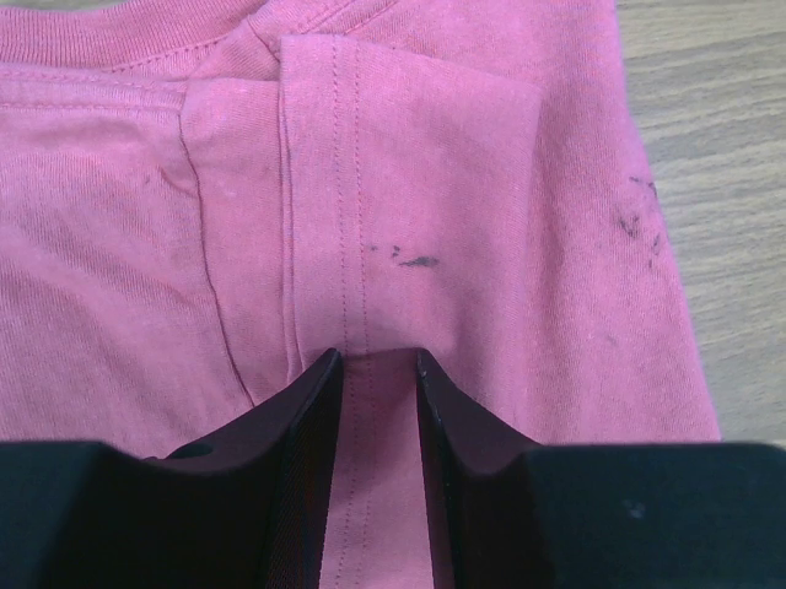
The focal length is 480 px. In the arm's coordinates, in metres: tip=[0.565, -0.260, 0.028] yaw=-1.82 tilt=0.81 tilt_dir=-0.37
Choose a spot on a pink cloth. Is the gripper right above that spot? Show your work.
Pink cloth: pixel (247, 187)
Where the gripper would land: (377, 353)
Gap right in the picture: about -0.038 m
Gap up in the picture: about 0.050 m
Picture right, in the arm's axes = (cos(yaw), sin(yaw)) = (cos(-1.82), sin(-1.82)) = (-0.247, -0.969)
Picture up, in the arm's axes = (-sin(yaw), cos(yaw)) = (0.969, -0.247)
Move = gap right * picture right + gap up * picture up = -0.038 * (-0.247, -0.969) + 0.050 * (0.969, -0.247) = (0.058, 0.024) m
New position = tip + move = (0.565, -0.260) + (0.058, 0.024) = (0.623, -0.236) m
Length of the move = sqrt(0.058^2 + 0.024^2) = 0.063 m
Lined up (within 0.02 m)? 0.063 >= 0.02, so no
